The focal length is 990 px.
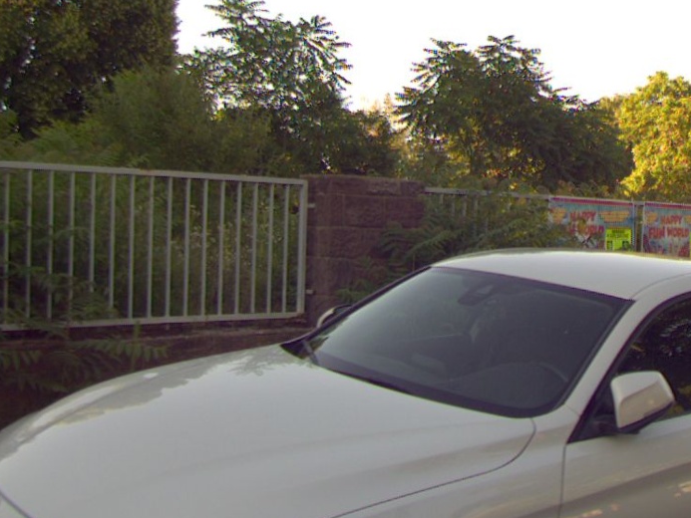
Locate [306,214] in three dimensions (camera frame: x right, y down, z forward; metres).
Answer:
(-0.29, -0.34, 8.08)

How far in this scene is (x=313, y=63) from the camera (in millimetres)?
23878

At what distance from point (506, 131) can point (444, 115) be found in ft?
7.01

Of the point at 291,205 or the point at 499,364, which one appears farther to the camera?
the point at 291,205

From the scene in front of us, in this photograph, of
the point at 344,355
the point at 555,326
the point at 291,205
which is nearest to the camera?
the point at 344,355

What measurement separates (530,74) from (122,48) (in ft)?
102

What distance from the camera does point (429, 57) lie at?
22242 millimetres

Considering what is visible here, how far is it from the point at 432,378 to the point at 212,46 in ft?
61.1

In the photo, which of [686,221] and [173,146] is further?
[173,146]

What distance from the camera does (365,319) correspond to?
4.19m

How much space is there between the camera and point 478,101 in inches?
851

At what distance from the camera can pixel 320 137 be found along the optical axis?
22821 millimetres

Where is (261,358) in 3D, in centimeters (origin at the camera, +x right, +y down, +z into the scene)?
(-29, 34, 361)

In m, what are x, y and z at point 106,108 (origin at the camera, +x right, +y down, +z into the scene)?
(-3.17, -1.94, 13.57)

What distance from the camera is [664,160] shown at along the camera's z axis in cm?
6969

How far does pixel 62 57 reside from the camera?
155 feet

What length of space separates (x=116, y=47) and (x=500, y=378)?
153ft

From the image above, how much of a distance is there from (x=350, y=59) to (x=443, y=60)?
282 centimetres

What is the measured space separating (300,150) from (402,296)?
1955 centimetres

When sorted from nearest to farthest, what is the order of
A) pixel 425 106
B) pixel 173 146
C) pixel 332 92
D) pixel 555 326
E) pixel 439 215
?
pixel 555 326
pixel 439 215
pixel 173 146
pixel 425 106
pixel 332 92

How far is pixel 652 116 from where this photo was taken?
71643mm

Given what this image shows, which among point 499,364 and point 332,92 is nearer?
point 499,364

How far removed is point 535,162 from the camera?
2166 cm
